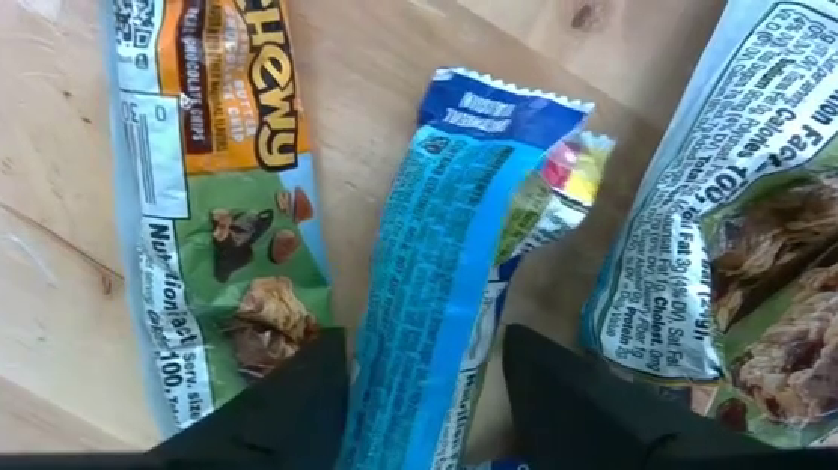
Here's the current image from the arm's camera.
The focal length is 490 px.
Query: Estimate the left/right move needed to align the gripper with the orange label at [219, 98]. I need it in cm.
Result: 4.3 cm left
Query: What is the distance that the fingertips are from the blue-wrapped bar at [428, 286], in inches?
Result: 1.3 in
